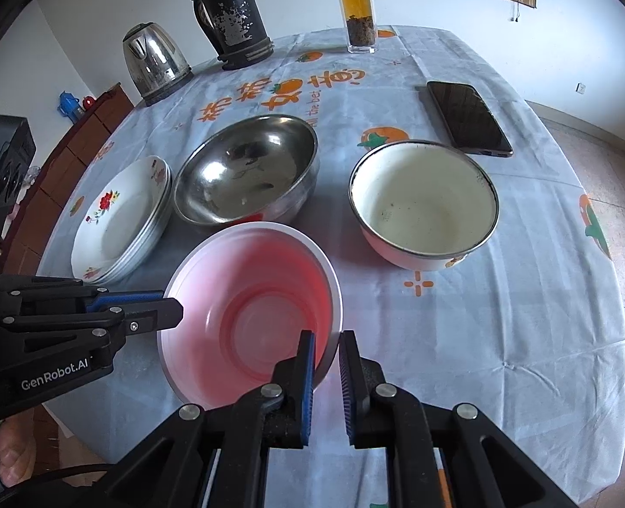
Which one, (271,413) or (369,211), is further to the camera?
(369,211)

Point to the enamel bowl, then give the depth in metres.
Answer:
(425,201), 0.214 metres

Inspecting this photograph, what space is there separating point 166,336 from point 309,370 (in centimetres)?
10.3

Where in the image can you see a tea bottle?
(360, 15)

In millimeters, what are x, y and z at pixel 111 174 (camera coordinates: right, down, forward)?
(-401, -164, 403)

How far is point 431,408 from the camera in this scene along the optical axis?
0.070m

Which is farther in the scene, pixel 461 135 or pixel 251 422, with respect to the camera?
pixel 461 135

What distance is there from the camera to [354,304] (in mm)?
187

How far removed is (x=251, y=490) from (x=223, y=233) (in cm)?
14.4

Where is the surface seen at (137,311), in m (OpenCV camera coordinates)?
(-0.094, 0.029, 0.118)

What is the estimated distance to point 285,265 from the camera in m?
0.170

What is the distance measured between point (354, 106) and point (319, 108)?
47mm

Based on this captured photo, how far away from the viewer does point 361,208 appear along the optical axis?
0.193 m

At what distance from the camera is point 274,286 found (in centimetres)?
18.4

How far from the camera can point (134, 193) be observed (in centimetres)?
29.5

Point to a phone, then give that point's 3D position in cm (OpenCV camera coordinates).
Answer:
[468,119], at (18.6, -16.7, 25.2)

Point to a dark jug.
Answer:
(234, 19)

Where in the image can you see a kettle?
(157,65)

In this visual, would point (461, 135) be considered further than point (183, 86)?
No

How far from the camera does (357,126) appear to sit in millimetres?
283

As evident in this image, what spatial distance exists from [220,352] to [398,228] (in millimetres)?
167

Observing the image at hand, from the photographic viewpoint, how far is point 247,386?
0.512 ft

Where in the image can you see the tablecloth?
[516, 309]
